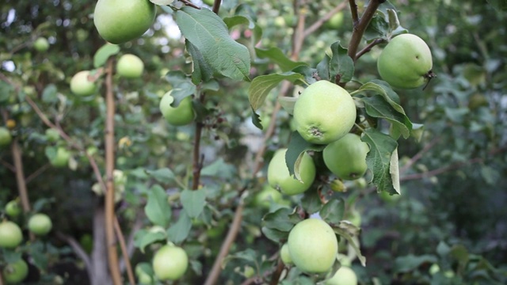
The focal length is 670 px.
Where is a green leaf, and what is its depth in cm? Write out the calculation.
Pixel: (214, 42)
Edges: (181, 8), (249, 80)
Size in the image = sqrt((249 - 181)^2 + (80 - 8)^2) = 99 px
Physical size ≈ 9.0 cm
Depth = focal length * physical size / size in the image = 670 * 9.0 / 99 = 60.9 cm
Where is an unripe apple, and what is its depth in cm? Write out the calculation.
Pixel: (324, 112)
Edges: (304, 138), (342, 88)
Size in the image = sqrt((342 - 304)^2 + (138 - 88)^2) = 63 px
Physical size ≈ 5.9 cm
Depth = focal length * physical size / size in the image = 670 * 5.9 / 63 = 62.7 cm
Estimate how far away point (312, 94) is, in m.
0.626
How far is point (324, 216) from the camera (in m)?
0.754
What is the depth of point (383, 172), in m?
0.633
